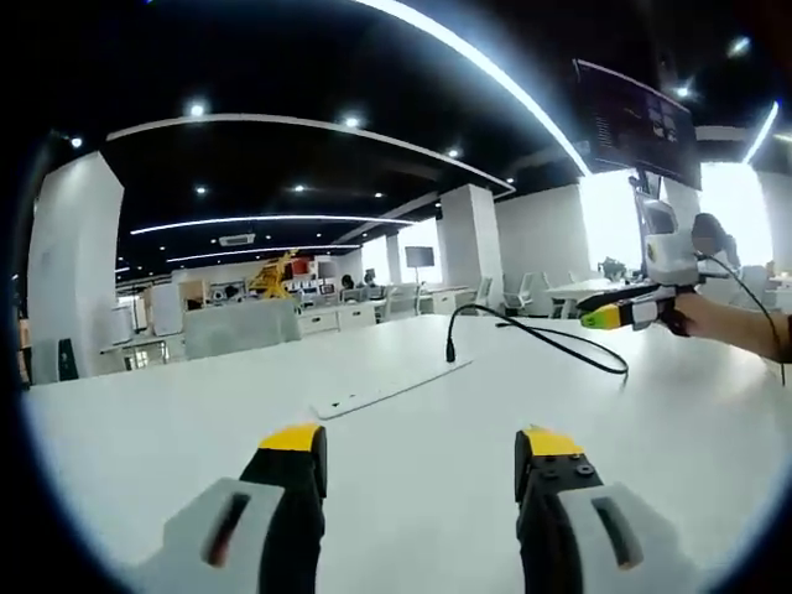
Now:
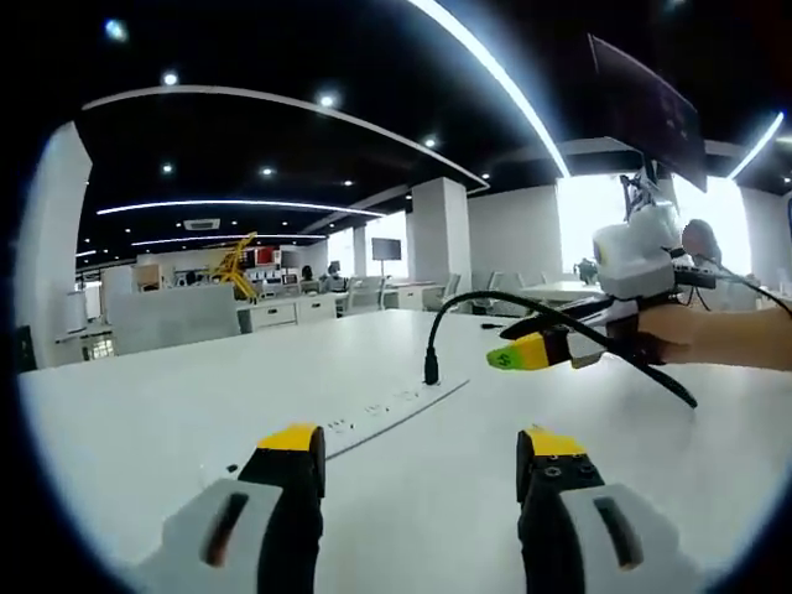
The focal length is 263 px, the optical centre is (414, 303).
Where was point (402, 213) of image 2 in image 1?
[433, 220]
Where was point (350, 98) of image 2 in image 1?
[369, 116]
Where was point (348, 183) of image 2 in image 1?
[377, 195]
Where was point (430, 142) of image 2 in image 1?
[453, 153]
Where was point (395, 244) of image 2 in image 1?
[427, 251]
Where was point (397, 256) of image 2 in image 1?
[431, 263]
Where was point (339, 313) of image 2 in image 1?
[378, 320]
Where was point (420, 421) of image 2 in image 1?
[441, 382]
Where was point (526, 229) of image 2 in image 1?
[552, 230]
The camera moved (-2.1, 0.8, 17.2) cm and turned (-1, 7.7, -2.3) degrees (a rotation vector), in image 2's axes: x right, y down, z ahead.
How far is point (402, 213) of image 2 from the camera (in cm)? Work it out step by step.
In image 1: (433, 220)
Lens distortion: small
Without the rotation = (433, 220) rotated by (1, -7.7, 2.3) degrees = (401, 215)
Parallax in y = 215 - 213 = 2 px, too small to triangulate
Depth by eye ≈ 576.5 cm
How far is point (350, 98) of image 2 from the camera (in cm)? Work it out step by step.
In image 1: (369, 116)
Lens distortion: too large to triangulate
Depth by eye ≈ 201.3 cm
